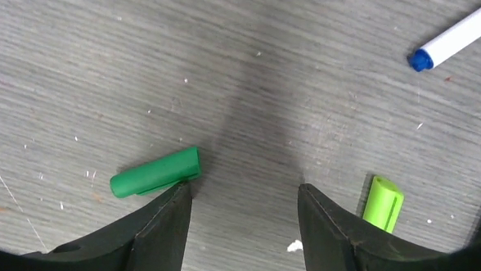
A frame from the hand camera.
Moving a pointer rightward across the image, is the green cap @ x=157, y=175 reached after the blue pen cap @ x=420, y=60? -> No
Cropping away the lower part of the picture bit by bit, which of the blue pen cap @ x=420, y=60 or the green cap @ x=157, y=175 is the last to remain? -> The blue pen cap
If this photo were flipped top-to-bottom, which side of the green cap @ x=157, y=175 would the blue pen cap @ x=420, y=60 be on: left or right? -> Right
